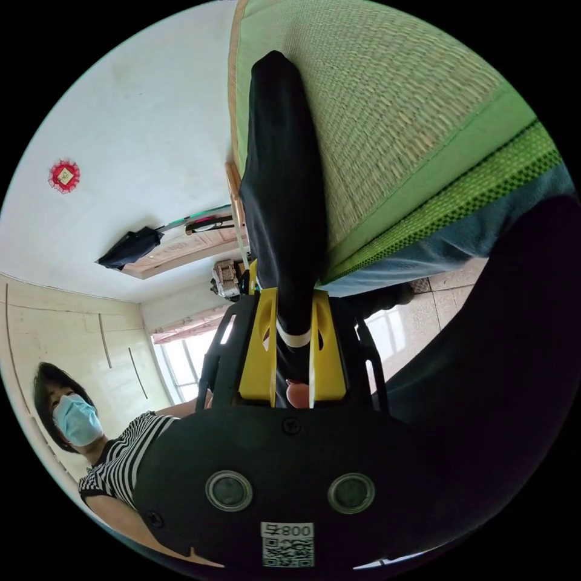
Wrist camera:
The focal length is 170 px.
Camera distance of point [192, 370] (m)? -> 3.52 m.
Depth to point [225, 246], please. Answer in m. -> 2.48 m.
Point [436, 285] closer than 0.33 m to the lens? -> No.
